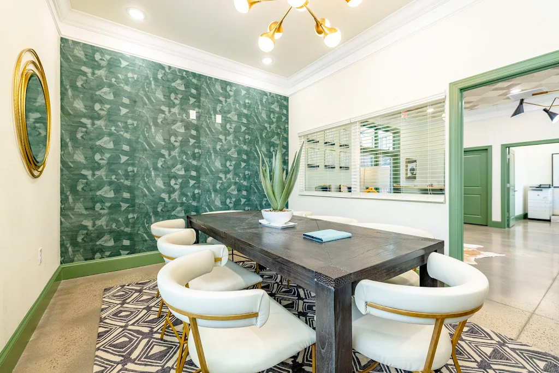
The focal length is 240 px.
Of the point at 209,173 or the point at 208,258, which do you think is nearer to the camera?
the point at 208,258

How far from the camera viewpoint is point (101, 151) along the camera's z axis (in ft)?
9.43

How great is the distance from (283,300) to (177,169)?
2.25 m

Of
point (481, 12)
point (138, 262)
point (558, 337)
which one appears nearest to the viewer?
point (558, 337)

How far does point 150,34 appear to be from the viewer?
3.09 meters

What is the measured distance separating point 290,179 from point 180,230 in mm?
863

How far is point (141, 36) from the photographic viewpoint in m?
3.06

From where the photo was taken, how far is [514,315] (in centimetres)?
191

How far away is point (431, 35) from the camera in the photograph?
2.48 meters

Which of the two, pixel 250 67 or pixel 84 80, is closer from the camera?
pixel 84 80

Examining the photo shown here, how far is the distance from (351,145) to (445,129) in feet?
3.82

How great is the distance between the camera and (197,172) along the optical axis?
3.50 meters

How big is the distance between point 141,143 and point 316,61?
278cm

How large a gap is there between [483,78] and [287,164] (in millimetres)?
2950

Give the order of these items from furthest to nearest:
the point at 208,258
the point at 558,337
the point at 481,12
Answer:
1. the point at 481,12
2. the point at 558,337
3. the point at 208,258

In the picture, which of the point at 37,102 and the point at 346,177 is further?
the point at 346,177

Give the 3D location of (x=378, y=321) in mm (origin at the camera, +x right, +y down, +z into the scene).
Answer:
(437, 600, 1067)

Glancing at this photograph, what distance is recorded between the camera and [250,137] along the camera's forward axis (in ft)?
13.1

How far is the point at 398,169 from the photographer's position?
2.87 metres

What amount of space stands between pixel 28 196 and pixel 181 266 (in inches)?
64.0

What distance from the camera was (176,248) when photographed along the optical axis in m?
1.32

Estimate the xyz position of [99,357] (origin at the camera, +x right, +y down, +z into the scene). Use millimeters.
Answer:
(-1096, 1044, 1468)

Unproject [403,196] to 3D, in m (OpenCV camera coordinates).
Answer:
(1.42, 0.12, 2.76)
